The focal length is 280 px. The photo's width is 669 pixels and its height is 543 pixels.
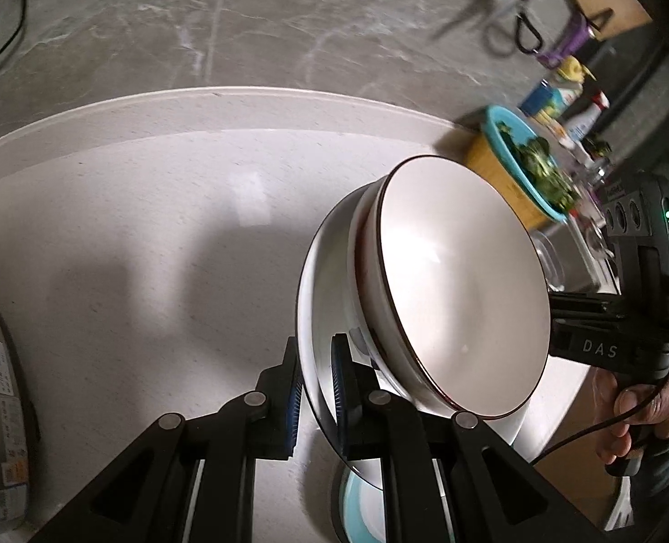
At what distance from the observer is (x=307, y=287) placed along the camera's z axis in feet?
0.40

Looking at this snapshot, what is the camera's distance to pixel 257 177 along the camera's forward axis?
1.132ft

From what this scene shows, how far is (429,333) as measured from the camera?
174 mm

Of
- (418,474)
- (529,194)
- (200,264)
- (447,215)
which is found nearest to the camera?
(418,474)

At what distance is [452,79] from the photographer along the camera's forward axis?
16.73 inches

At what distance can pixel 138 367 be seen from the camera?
0.674 ft

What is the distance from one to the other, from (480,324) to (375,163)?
0.36 m

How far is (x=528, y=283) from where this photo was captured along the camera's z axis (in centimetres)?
16.9

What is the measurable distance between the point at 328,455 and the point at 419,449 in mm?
228

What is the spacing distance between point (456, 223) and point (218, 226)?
244 mm

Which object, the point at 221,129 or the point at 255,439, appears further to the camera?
the point at 221,129

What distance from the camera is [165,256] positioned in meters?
0.26

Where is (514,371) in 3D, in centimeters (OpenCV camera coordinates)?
(11.1, 6.1, 14.0)

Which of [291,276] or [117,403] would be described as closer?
[117,403]

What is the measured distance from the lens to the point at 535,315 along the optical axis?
157mm

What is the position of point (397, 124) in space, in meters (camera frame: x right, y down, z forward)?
(0.127, -0.292, 0.497)

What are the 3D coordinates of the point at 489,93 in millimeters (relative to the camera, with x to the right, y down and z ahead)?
(364, -414, 484)

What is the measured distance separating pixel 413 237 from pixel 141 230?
279mm

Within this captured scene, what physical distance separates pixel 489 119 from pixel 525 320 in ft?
1.78

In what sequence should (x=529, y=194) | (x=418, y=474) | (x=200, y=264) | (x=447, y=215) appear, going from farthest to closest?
1. (x=529, y=194)
2. (x=200, y=264)
3. (x=447, y=215)
4. (x=418, y=474)

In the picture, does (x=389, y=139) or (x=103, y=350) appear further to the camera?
(x=389, y=139)

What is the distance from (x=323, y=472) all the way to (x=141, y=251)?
0.29 m

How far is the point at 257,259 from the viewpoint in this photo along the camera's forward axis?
0.29m
